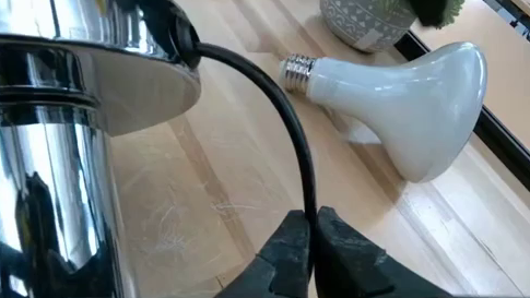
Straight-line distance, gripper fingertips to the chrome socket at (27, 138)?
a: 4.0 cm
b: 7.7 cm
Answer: b
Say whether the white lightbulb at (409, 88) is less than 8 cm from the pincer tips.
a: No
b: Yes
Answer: a
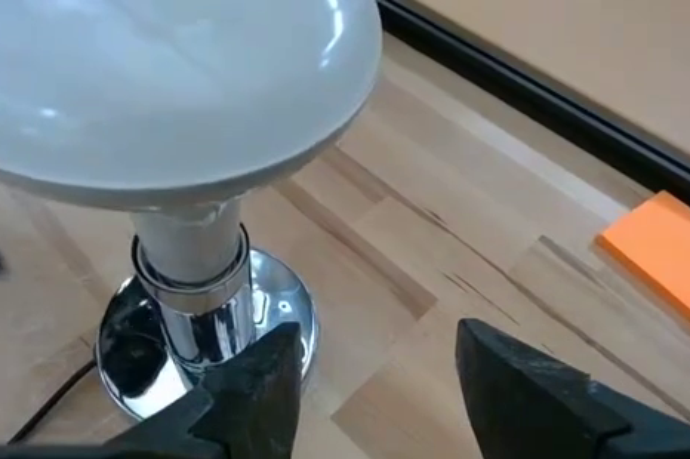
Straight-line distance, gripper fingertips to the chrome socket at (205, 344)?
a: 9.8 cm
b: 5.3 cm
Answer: a
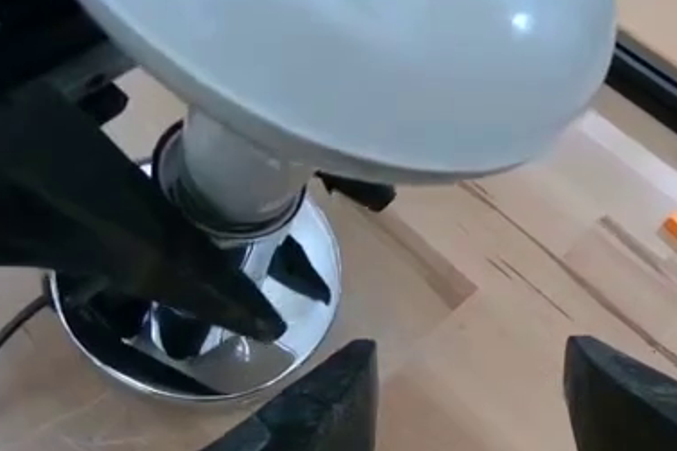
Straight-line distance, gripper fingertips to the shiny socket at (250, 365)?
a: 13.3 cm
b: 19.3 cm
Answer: a
